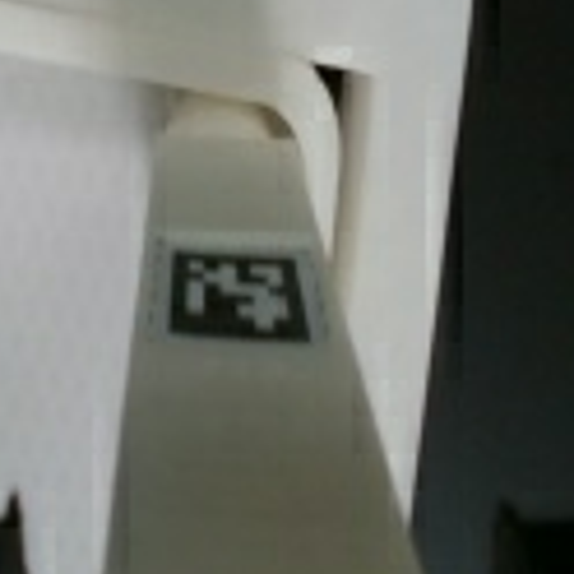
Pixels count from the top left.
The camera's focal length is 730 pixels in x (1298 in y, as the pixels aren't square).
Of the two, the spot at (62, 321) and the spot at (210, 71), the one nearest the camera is the spot at (210, 71).
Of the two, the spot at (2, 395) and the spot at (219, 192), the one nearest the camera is the spot at (219, 192).
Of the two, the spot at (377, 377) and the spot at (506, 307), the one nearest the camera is the spot at (377, 377).
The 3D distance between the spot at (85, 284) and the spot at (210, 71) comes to 5.4 cm.
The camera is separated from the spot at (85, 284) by 19.0 cm.
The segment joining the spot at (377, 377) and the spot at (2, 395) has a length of 9.9 cm.
